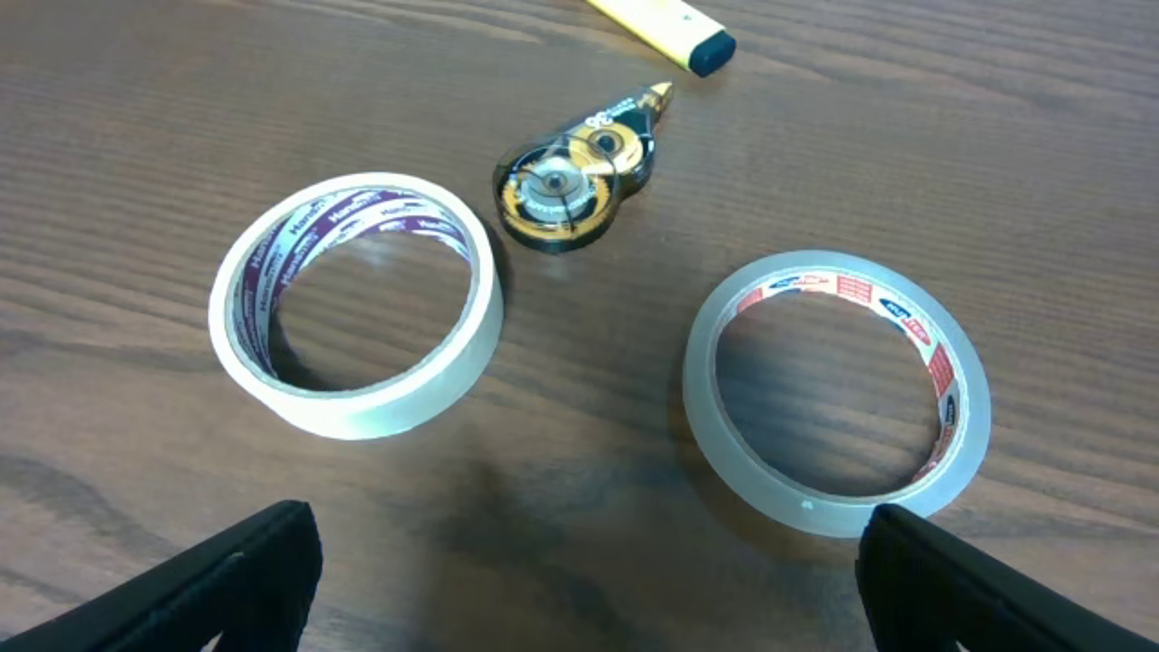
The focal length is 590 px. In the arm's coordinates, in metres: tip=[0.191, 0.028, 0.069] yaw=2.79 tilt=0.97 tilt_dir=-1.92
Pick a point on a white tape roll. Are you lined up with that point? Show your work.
White tape roll: at (355, 205)
Spot straight below the gripper: (580, 587)
Error right in the image ~ -0.083 m
Error up in the image ~ 0.125 m
Image right, in the arm's axes = (cos(yaw), sin(yaw)) = (cos(2.79), sin(2.79)) = (-0.939, 0.344)
Image up, in the arm's axes = (-sin(yaw), cos(yaw)) = (-0.344, -0.939)
Move = error right * image right + error up * image up = -0.083 * (-0.939, 0.344) + 0.125 * (-0.344, -0.939) = (0.035, -0.146) m
Target = tip + move = (0.191, 0.028) + (0.035, -0.146) = (0.226, -0.118) m
Distance to move = sqrt(0.035**2 + (-0.146)**2) = 0.150 m
Lined up (within 0.02 m)? 0.150 >= 0.02, so no
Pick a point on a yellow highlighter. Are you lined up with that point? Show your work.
Yellow highlighter: at (698, 29)
Spot straight below the gripper: (580, 587)
Error right in the image ~ 0.050 m
Error up in the image ~ 0.228 m
Image right, in the arm's axes = (cos(yaw), sin(yaw)) = (cos(2.79), sin(2.79)) = (-0.939, 0.344)
Image up, in the arm's axes = (-sin(yaw), cos(yaw)) = (-0.344, -0.939)
Move = error right * image right + error up * image up = 0.050 * (-0.939, 0.344) + 0.228 * (-0.344, -0.939) = (-0.125, -0.197) m
Target = tip + move = (0.191, 0.028) + (-0.125, -0.197) = (0.066, -0.169) m
Distance to move = sqrt((-0.125)**2 + (-0.197)**2) = 0.233 m
Lined up (within 0.02 m)? 0.233 >= 0.02, so no
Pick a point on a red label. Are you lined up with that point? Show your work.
Red label: at (938, 363)
Spot straight below the gripper: (580, 587)
Error right in the image ~ 0.116 m
Error up in the image ~ 0.067 m
Image right, in the arm's axes = (cos(yaw), sin(yaw)) = (cos(2.79), sin(2.79)) = (-0.939, 0.344)
Image up, in the arm's axes = (-sin(yaw), cos(yaw)) = (-0.344, -0.939)
Move = error right * image right + error up * image up = 0.116 * (-0.939, 0.344) + 0.067 * (-0.344, -0.939) = (-0.132, -0.023) m
Target = tip + move = (0.191, 0.028) + (-0.132, -0.023) = (0.059, 0.005) m
Distance to move = sqrt((-0.132)**2 + (-0.023)**2) = 0.134 m
Lined up (within 0.02 m)? 0.134 >= 0.02, so no
